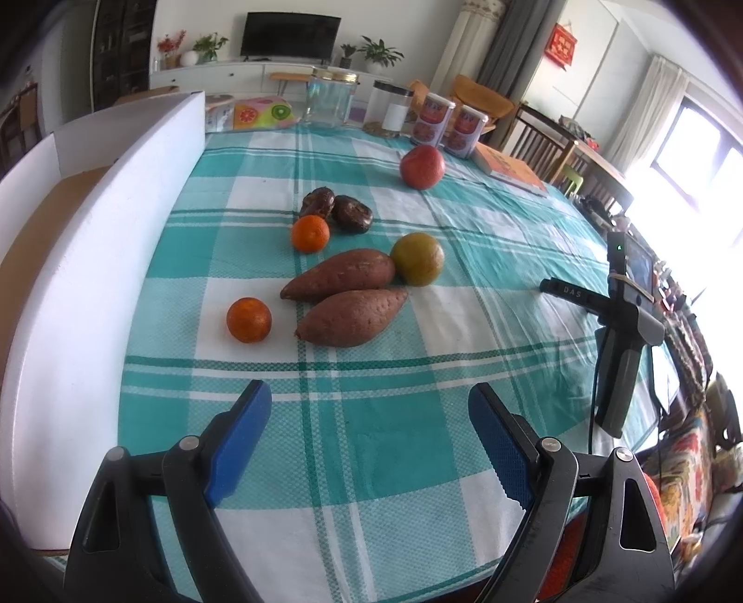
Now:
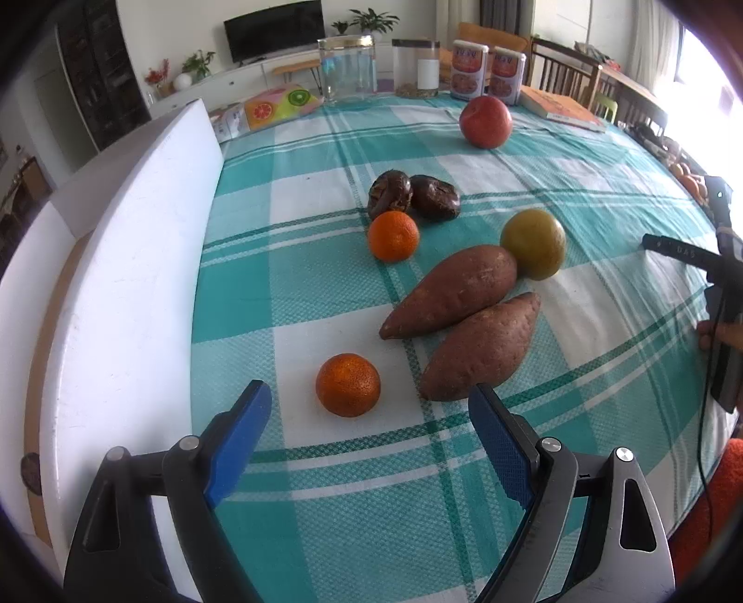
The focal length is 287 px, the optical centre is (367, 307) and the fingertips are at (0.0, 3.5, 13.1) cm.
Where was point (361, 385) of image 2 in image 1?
[256, 316]
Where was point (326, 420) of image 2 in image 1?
[227, 343]
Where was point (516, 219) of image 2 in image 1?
[405, 237]
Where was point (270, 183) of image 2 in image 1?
[234, 177]
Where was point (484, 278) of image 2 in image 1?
[361, 268]
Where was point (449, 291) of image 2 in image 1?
[333, 271]
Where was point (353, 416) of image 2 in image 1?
[246, 341]
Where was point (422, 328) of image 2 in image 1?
[309, 293]
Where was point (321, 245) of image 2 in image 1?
[258, 230]
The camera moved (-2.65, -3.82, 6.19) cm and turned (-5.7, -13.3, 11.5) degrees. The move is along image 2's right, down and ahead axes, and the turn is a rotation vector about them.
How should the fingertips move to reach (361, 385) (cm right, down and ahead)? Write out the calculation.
Match in image 1: (256, 316)
Lens distortion: small
Without the rotation = (256, 316) rotated by (5.7, 13.3, -11.5) degrees = (328, 302)
Shift in y = 302 - 385 = -83 px
Pixels from centre = 302 - 307 = -5 px
Depth = (focal length * move down - pixels from centre * move ahead) / shift = (287 * (-3.82) - (-5) * 6.19) / (-83) = (-1096.34 - (-30.95)) / (-83) = -1065.39 / (-83) = 12.8 cm
Right of the camera = (x - centre x) * depth / focal length = (361 - 367) * 12.8 / 287 = -0.3 cm
Down from the camera = (y - centre y) * depth / focal length = (385 - 307) * 12.8 / 287 = 3.5 cm
Offset = (right, down, depth) - fingertips = (-0.3, 3.5, 12.8) - (0.0, 3.5, 13.1) = (-0.3, 0.0, -0.3) cm
Between the fingers? yes
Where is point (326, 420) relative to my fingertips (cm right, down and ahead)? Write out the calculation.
Match in image 1: (227, 343)
Lens distortion: small
Without the rotation = (227, 343) rotated by (5.7, 13.3, -11.5) degrees = (309, 331)
Shift in y = 331 - 420 = -89 px
Pixels from centre = 331 - 307 = 24 px
Depth = (focal length * move down - pixels from centre * move ahead) / shift = (287 * (-3.82) - 24 * 6.19) / (-89) = (-1096.34 - 148.56) / (-89) = -1244.9 / (-89) = 14.0 cm
Right of the camera: about -2.2 cm
Down from the camera: about 5.9 cm
Offset = (right, down, depth) - fingertips = (-2.2, 5.9, 14.0) - (0.0, 3.5, 13.1) = (-2.2, 2.4, 0.9) cm
Between the fingers? no
